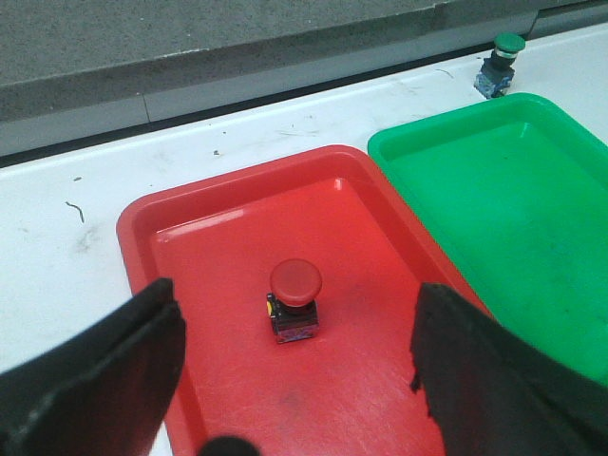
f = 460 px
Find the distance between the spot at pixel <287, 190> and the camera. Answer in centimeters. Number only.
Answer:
49.5
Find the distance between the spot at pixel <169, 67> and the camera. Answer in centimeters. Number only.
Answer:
49.7
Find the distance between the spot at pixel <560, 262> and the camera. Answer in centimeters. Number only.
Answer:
45.7
